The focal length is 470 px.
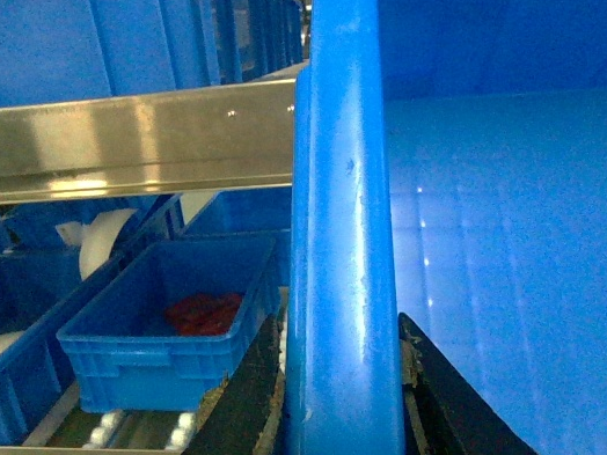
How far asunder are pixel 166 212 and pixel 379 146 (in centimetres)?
109.2

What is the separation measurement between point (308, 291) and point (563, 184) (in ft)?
0.746

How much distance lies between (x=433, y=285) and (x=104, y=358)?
2.292 ft

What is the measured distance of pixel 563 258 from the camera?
24.1cm

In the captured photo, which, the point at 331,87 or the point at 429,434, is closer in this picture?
the point at 429,434

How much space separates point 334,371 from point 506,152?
228 millimetres

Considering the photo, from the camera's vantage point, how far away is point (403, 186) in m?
0.264

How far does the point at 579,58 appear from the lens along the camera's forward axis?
254 millimetres

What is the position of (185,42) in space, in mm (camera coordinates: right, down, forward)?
(-118, -187, 467)

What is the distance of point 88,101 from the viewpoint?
1.354 feet

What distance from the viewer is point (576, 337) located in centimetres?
22.4

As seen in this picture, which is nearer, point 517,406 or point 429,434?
point 429,434

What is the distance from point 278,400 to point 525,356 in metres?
0.183

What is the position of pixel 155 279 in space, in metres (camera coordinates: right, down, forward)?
(-0.341, 0.120, 1.076)

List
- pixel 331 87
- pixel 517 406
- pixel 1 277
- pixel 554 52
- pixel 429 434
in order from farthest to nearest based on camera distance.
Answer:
pixel 1 277, pixel 554 52, pixel 517 406, pixel 331 87, pixel 429 434

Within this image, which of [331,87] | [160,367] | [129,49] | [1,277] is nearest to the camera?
[331,87]

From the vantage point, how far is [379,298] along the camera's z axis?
80mm

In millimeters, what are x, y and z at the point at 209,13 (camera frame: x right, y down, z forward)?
(-98, -224, 483)

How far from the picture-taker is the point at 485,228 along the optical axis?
249 mm

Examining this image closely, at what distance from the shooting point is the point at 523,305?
0.759 ft

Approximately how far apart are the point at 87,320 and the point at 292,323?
85.7cm

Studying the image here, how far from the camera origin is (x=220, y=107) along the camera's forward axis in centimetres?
42.5
